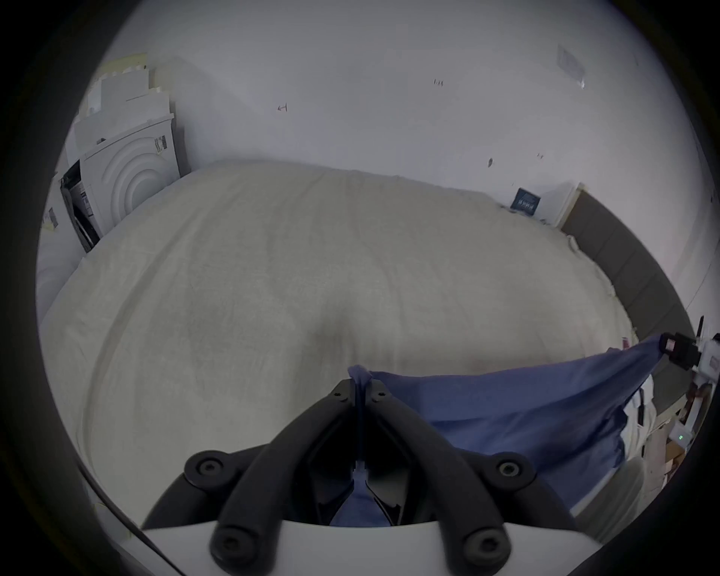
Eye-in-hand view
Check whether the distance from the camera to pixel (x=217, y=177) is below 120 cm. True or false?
True

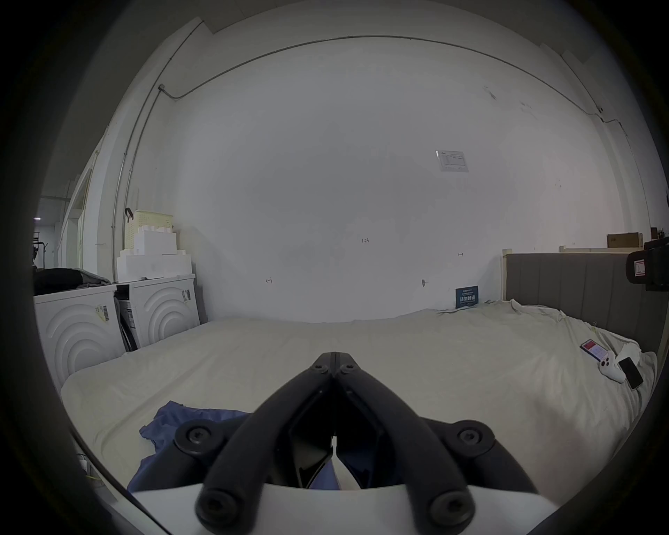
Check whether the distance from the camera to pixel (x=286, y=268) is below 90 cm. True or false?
False

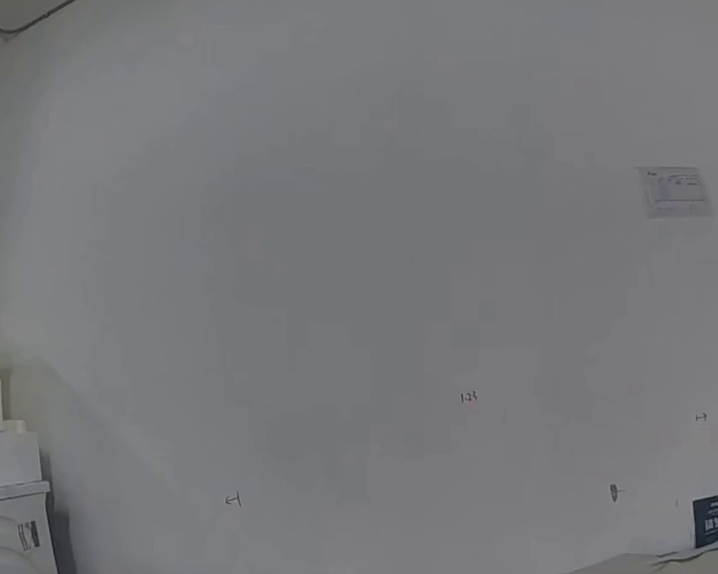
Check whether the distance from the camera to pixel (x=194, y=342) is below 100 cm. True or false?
False

